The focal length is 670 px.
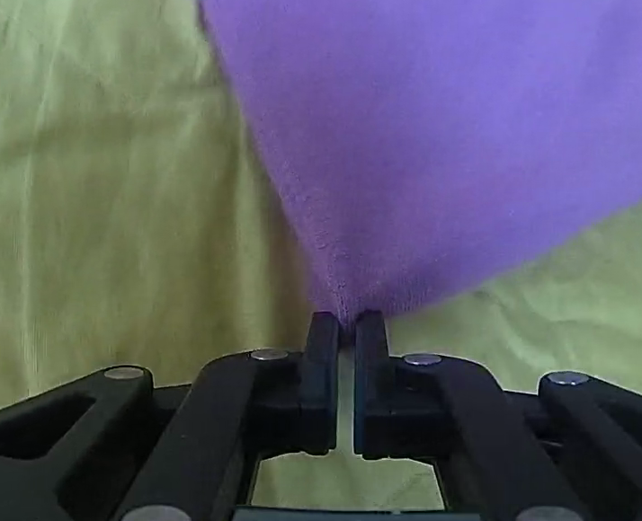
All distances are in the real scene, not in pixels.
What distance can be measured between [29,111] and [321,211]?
88mm

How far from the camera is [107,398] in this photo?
3.52 inches

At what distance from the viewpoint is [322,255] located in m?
0.19

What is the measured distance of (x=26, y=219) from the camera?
0.15m

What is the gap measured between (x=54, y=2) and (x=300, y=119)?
0.09 meters

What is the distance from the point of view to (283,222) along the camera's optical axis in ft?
0.62

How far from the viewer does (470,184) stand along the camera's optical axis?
22.8 centimetres

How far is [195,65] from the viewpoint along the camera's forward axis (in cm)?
20.7

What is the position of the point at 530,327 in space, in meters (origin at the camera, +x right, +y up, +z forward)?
(0.067, -0.023, 0.209)

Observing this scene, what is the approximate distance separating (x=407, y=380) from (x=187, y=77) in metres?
0.13

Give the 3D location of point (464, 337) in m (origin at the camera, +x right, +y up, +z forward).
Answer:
(0.042, -0.023, 0.194)

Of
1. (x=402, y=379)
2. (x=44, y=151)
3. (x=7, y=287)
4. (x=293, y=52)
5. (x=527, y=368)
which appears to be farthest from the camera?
(x=293, y=52)

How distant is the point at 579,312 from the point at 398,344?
0.263 feet

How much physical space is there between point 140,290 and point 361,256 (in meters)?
0.07

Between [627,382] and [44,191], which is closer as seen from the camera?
[44,191]

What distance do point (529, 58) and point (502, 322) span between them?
145 mm

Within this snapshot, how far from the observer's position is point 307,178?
7.82 inches

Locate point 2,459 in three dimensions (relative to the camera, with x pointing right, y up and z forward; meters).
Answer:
(-0.037, -0.024, 0.069)

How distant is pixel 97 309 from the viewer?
149mm

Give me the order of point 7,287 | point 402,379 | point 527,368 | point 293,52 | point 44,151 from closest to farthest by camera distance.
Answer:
point 402,379 < point 7,287 < point 44,151 < point 527,368 < point 293,52

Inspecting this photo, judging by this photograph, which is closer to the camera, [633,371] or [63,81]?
[63,81]

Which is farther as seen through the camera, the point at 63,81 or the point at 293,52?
the point at 293,52

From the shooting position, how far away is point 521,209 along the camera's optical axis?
233 millimetres
